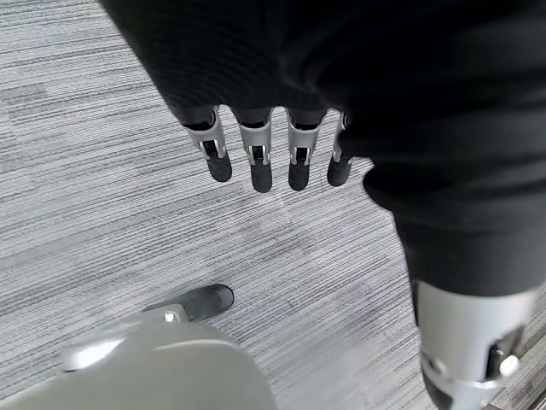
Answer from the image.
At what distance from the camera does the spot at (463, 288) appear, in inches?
3 in
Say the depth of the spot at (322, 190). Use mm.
652 mm
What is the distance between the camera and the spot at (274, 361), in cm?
57 cm
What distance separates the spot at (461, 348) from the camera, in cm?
8 cm
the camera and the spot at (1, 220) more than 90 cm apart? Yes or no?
no
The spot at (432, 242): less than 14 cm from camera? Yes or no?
yes
